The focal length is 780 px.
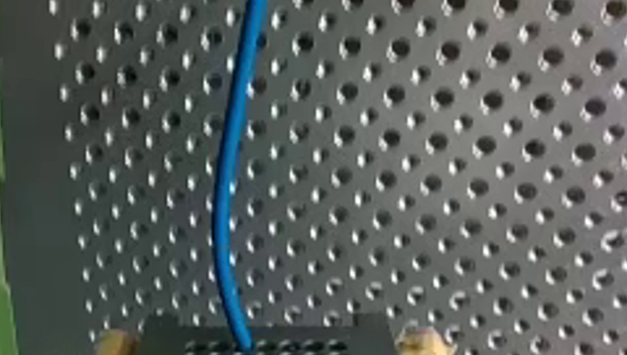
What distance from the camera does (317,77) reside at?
0.343 meters

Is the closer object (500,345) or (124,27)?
(124,27)

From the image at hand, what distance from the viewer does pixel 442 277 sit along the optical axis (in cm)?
37.7

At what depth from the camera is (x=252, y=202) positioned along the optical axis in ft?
1.233

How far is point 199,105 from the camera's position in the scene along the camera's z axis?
1.165 ft

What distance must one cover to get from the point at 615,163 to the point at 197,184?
0.185 meters

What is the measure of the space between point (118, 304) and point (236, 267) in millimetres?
71

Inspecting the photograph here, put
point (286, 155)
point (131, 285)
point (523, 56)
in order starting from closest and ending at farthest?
point (523, 56), point (286, 155), point (131, 285)

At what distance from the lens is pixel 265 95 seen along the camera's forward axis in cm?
34.9

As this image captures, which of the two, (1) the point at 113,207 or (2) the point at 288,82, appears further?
(1) the point at 113,207

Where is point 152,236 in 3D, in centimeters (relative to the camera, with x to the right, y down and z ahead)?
(-8.0, 2.9, 38.7)

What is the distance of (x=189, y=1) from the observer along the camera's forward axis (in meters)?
0.335

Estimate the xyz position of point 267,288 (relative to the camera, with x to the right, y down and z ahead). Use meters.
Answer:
(-0.023, 0.056, 0.391)

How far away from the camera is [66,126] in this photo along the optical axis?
36.8 cm

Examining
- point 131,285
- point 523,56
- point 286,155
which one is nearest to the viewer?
point 523,56

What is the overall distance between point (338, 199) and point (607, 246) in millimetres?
120

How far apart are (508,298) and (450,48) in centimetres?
12.3

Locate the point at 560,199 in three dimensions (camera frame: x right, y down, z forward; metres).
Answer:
(0.107, 0.010, 0.351)

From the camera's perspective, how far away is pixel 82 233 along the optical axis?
392 millimetres

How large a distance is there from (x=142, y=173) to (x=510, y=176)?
16.9 cm

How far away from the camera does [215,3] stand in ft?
1.095

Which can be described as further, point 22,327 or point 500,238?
point 22,327

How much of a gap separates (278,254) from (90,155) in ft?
0.338
